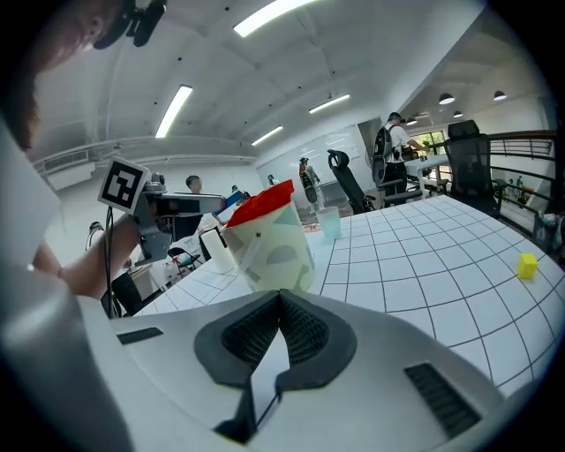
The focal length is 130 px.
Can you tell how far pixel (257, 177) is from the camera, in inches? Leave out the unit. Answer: 230.7
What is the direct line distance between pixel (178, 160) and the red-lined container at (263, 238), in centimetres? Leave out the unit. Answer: 416.2
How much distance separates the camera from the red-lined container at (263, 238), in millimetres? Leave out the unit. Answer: 227
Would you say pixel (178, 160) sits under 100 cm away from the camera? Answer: no
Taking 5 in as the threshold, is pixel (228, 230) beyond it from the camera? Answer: yes
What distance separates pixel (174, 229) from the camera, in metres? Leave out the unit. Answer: 0.203
